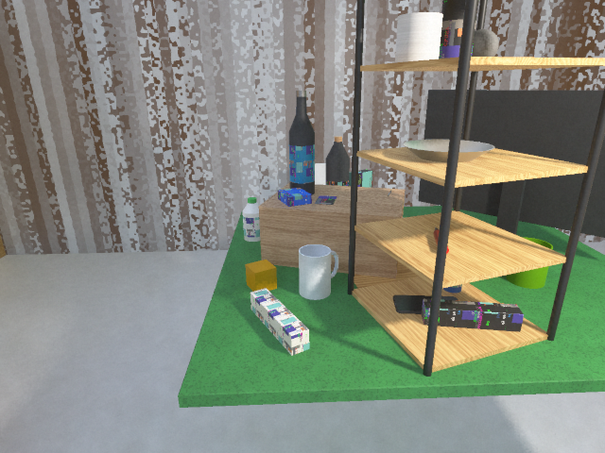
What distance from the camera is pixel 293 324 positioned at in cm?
78.2

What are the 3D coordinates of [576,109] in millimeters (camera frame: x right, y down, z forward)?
(719, -309, 1040)

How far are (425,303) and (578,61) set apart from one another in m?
0.50

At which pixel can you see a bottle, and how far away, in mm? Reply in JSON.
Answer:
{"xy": [251, 221], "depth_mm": 1290}

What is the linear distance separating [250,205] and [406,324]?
65.9 cm

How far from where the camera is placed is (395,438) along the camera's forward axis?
168.3 centimetres

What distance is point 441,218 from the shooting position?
60.8cm

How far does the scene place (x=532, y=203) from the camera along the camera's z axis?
1.17 metres

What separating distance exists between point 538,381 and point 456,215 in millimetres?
415

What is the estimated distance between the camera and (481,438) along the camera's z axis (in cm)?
167.8

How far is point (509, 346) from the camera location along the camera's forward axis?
76.9 cm

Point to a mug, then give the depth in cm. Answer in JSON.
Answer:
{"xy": [418, 36], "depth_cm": 66.0}

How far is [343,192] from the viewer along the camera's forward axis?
122.1 cm

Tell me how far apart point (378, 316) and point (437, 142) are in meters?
0.40

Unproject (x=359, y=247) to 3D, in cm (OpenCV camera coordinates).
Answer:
(15.2, 5.7, 105.4)

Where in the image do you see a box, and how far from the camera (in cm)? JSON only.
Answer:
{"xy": [475, 315], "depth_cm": 81.1}

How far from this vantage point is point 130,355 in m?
2.22

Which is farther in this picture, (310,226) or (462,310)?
(310,226)

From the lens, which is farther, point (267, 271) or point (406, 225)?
point (267, 271)

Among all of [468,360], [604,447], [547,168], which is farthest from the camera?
[604,447]
